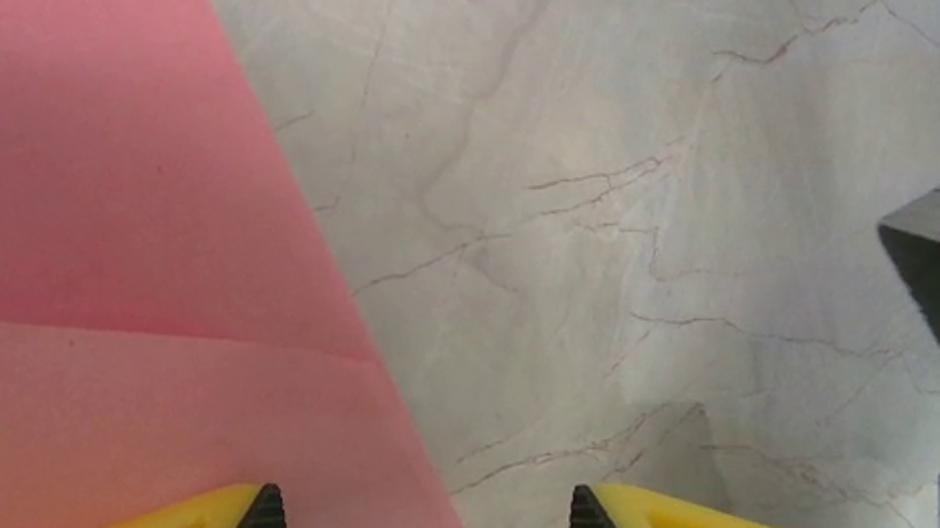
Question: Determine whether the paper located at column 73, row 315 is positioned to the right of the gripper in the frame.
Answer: no

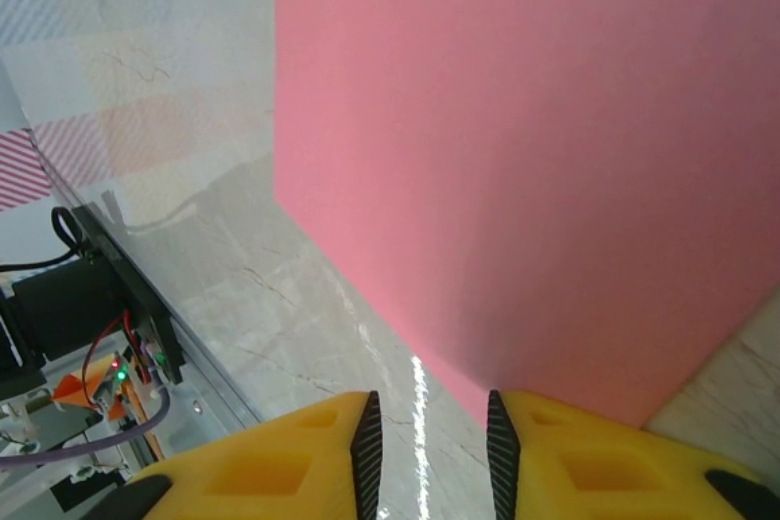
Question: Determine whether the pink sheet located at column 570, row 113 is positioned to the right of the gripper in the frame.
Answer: yes

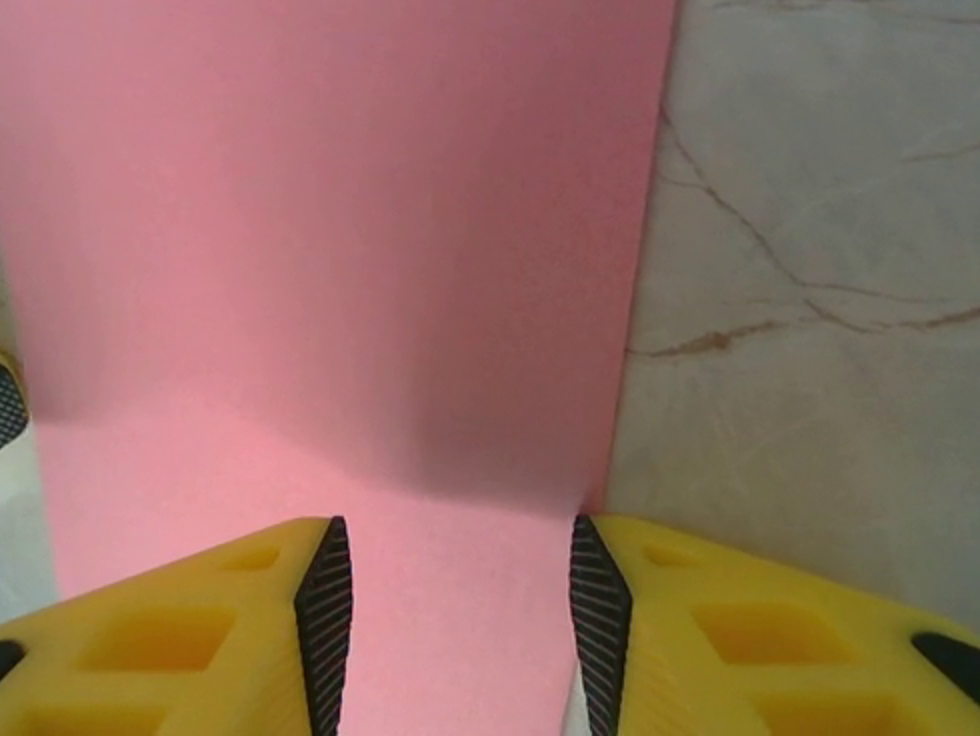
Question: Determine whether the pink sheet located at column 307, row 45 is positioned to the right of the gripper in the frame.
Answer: no

